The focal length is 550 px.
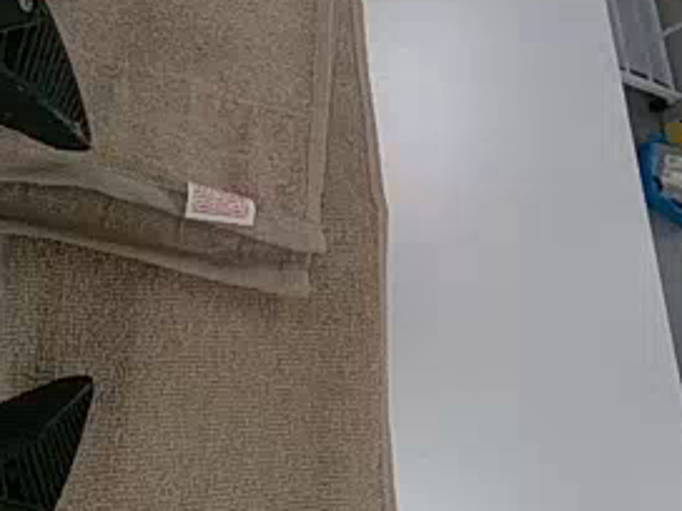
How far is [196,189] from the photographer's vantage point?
217 millimetres

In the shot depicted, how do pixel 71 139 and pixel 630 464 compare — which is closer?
pixel 71 139

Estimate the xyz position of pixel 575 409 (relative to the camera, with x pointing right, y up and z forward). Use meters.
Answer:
(0.133, -0.089, 0.322)

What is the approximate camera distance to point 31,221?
193mm

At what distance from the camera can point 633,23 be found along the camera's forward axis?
2.003 m

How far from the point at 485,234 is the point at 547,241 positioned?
0.051 metres

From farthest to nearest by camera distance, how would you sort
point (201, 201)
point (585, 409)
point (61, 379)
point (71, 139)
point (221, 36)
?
point (585, 409), point (221, 36), point (201, 201), point (61, 379), point (71, 139)

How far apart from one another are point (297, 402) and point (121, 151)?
127 millimetres

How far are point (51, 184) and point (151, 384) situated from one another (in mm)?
84

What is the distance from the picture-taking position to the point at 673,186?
6.065ft

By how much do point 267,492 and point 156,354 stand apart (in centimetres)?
7.1

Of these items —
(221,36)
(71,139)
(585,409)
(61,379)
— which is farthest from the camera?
(585,409)

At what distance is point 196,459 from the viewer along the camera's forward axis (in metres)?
0.206

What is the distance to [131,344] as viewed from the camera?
8.03 inches

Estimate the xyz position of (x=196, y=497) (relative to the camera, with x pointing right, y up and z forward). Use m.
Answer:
(-0.055, -0.093, 0.203)

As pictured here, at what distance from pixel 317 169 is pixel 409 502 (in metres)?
0.163

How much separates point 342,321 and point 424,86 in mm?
164

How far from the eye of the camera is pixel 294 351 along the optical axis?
9.26 inches

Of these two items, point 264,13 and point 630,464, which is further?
point 630,464

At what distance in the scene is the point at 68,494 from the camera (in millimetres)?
182

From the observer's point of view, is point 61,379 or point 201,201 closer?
point 61,379

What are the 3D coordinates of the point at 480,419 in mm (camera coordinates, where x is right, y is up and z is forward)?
(71, -85, 287)

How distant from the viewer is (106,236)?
205mm
